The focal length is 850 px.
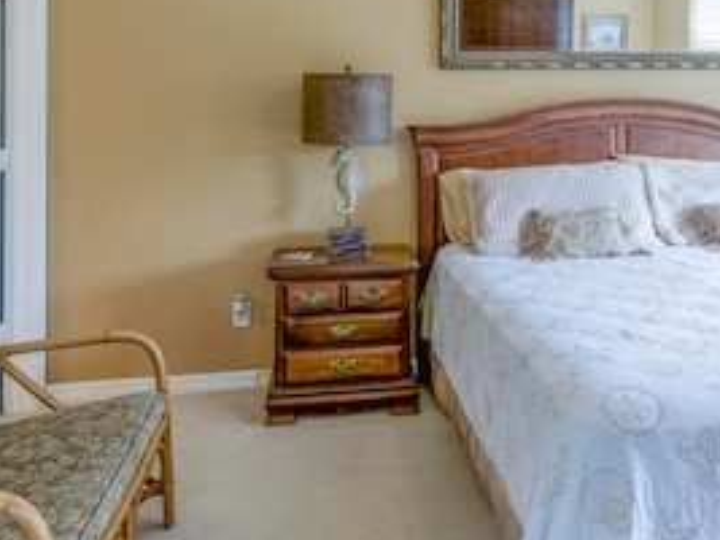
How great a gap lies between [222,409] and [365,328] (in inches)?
29.6

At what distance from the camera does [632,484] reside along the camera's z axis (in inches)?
62.9

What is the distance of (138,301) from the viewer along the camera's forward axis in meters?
4.18

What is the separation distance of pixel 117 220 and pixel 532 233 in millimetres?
1854

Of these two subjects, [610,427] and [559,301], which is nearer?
[610,427]

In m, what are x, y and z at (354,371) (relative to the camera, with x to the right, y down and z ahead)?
(0.00, 0.41, 3.73)

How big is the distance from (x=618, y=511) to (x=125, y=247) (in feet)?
9.85

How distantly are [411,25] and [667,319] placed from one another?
2177mm

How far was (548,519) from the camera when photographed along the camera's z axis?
1.74m

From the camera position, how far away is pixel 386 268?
3600 mm

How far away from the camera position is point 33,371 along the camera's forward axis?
4.13 metres

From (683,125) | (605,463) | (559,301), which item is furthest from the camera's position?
(683,125)

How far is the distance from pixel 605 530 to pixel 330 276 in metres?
2.15

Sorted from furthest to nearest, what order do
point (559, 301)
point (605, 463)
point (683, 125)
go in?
point (683, 125) → point (559, 301) → point (605, 463)

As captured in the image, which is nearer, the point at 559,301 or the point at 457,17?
the point at 559,301

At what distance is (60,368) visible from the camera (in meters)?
4.25

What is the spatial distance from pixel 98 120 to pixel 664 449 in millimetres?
3138

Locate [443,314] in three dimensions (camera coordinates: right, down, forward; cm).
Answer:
(35, 18, 353)

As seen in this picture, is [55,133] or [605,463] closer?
[605,463]

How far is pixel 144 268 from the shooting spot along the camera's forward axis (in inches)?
164

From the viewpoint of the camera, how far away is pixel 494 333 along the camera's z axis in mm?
2568

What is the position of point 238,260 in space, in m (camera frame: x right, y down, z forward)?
(-0.52, -0.06, 4.16)

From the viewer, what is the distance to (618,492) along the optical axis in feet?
5.25
